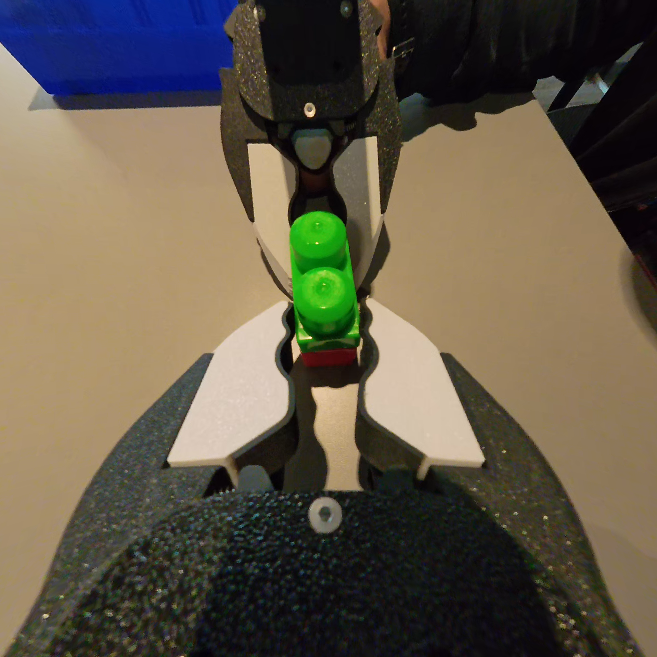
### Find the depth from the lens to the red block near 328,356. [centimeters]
Roughly 15.6 cm from the viewpoint.

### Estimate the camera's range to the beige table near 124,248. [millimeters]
About 216 mm from the camera.

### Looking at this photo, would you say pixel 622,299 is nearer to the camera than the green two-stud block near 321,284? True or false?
false

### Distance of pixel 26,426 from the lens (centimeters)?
That's 16.7 cm.

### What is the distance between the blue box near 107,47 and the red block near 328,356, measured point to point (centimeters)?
It's about 35.0 cm.

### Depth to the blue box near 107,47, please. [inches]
I'd say 9.8 in.

